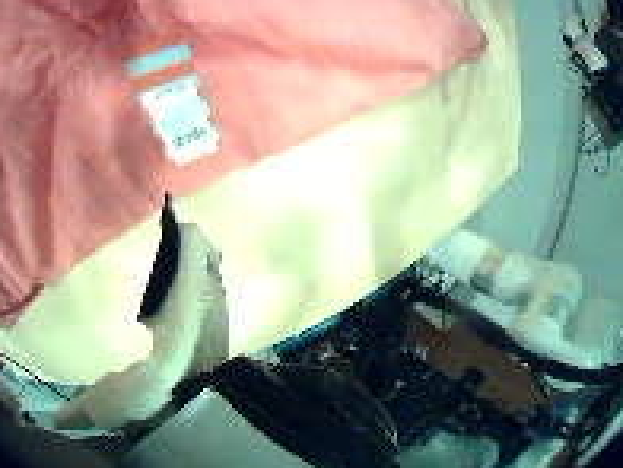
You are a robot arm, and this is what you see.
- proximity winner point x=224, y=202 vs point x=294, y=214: point x=224, y=202
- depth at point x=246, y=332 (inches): 12.5
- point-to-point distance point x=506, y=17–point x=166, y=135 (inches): 26.9
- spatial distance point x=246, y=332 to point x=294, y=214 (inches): 6.9
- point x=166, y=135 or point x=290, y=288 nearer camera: point x=166, y=135
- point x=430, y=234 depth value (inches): 16.2
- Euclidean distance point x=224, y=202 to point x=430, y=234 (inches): 13.7
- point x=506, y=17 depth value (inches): 11.3
